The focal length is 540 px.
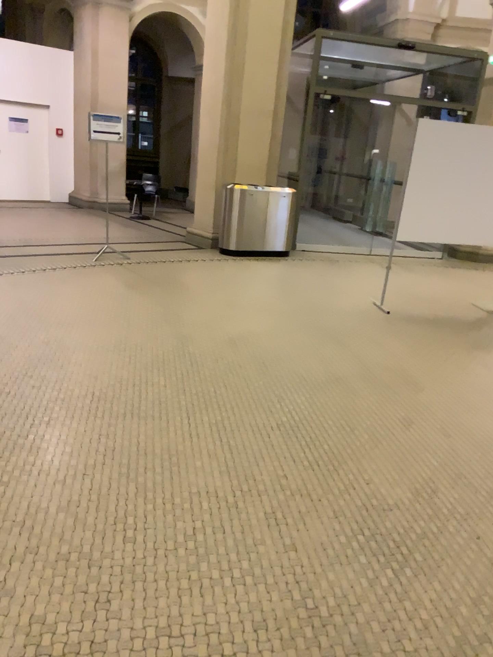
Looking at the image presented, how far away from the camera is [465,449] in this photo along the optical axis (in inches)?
121

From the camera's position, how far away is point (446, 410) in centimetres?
353

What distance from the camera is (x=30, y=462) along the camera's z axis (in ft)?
8.31

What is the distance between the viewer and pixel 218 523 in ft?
7.39

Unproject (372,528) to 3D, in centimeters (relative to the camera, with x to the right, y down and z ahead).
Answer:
(54, 89, 233)

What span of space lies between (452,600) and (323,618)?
508 millimetres

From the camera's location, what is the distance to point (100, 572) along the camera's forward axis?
6.36 ft

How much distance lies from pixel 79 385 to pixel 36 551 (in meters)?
1.46

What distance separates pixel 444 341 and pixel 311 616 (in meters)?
3.51

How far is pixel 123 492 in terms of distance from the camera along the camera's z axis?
2.39m

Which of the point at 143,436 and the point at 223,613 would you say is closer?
the point at 223,613

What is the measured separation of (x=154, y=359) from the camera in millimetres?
3883

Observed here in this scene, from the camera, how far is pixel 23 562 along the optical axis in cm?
195

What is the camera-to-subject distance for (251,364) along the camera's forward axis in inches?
156

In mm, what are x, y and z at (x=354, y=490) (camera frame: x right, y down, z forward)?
(518, 805, 2582)

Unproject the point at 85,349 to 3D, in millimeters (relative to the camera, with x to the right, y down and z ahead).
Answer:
(-1168, 202, 3936)

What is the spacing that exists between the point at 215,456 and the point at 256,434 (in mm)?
347

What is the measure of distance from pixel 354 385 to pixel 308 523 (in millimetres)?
1597

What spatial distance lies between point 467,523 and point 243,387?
1597 mm
